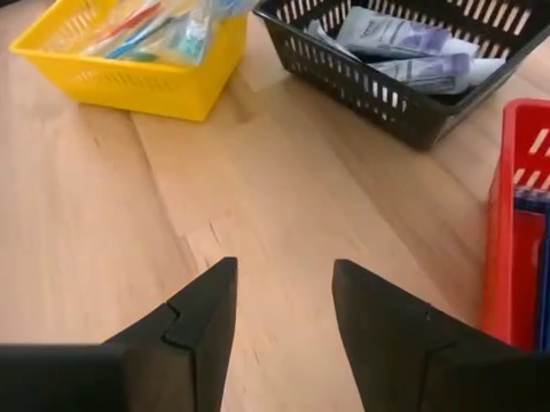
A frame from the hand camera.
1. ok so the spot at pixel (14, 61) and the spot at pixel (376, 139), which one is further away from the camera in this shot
spot at pixel (14, 61)
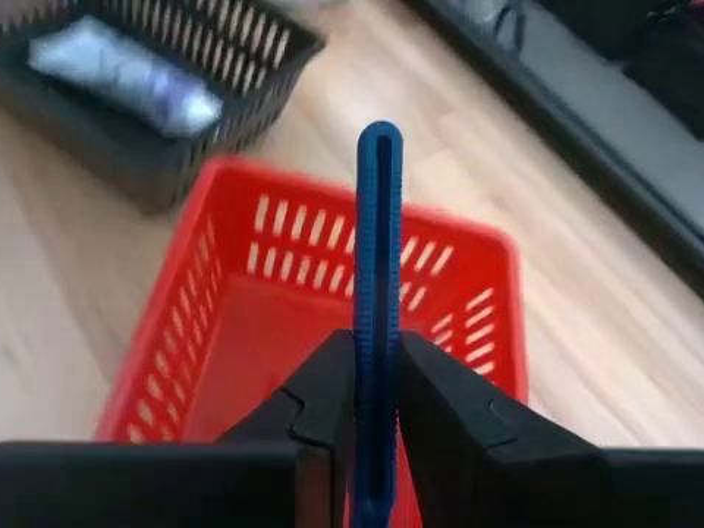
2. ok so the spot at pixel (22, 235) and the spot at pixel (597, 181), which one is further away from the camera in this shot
spot at pixel (597, 181)
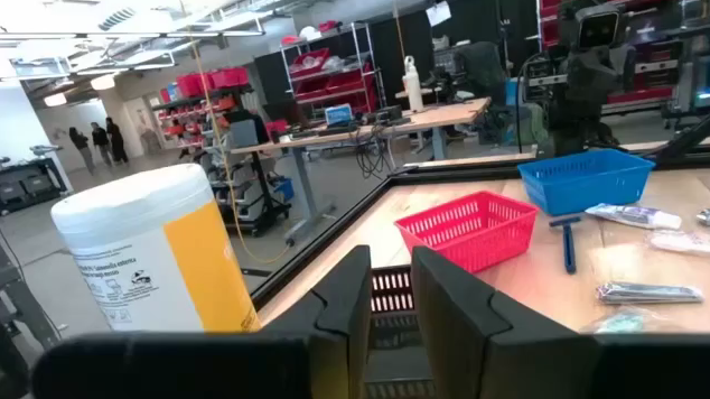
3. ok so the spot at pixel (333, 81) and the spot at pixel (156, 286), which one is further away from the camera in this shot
spot at pixel (333, 81)
